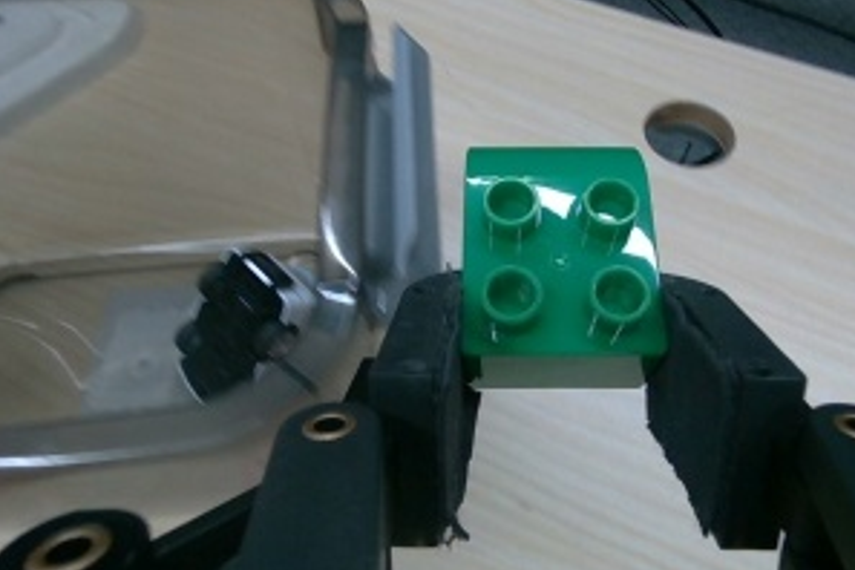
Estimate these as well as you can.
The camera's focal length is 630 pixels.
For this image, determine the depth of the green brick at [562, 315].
9.4 cm
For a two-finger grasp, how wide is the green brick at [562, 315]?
3.0 cm
